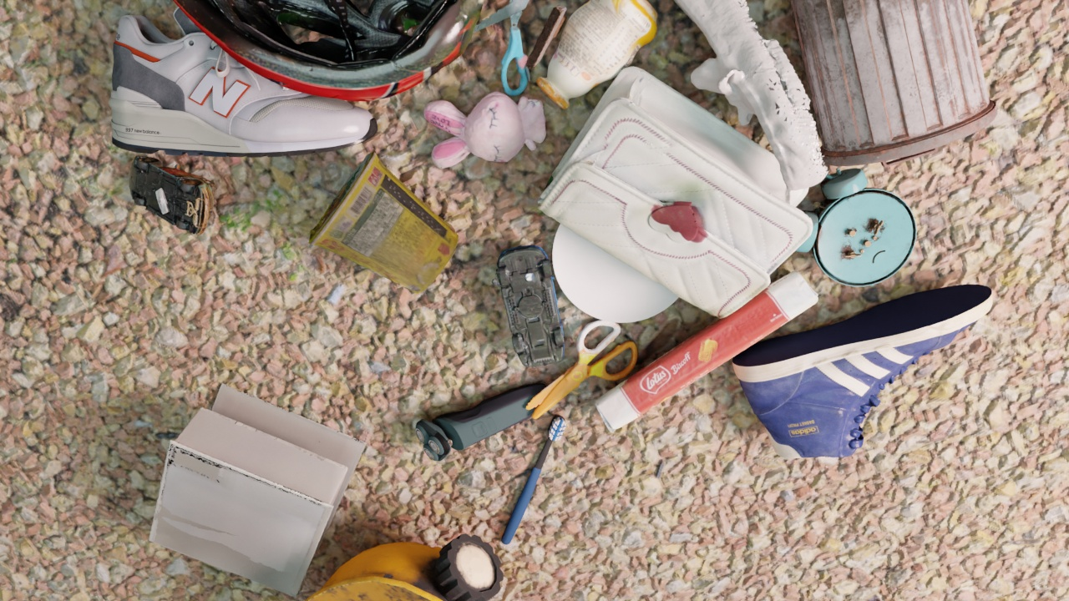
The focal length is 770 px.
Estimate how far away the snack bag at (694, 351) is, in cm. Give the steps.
Edges: (601, 418), (808, 284)
Actual size across the view ≈ 23.3 cm
Apparent size = √((808 - 601)² + (418 - 284)²) = 247 px
Depth = focal length · actual size / apparent size = 770 · 23.3 / 247 = 72.6 cm
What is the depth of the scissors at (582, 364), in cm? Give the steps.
Edges: (620, 327), (531, 417)
Actual size across the view ≈ 12.4 cm
Apparent size = √((620 - 531)² + (417 - 327)²) = 127 px
Depth = focal length · actual size / apparent size = 770 · 12.4 / 127 = 75.2 cm
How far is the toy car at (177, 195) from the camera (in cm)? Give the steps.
Edges: (130, 177), (213, 210)
Actual size across the view ≈ 8.3 cm
Apparent size = √((213 - 130)² + (210 - 177)²) = 89 px
Depth = focal length · actual size / apparent size = 770 · 8.3 / 89 = 71.8 cm
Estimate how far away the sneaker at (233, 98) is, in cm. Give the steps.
Edges: (110, 105), (375, 118)
Actual size across the view ≈ 22.5 cm
Apparent size = √((375 - 110)² + (118 - 105)²) = 265 px
Depth = focal length · actual size / apparent size = 770 · 22.5 / 265 = 65.4 cm
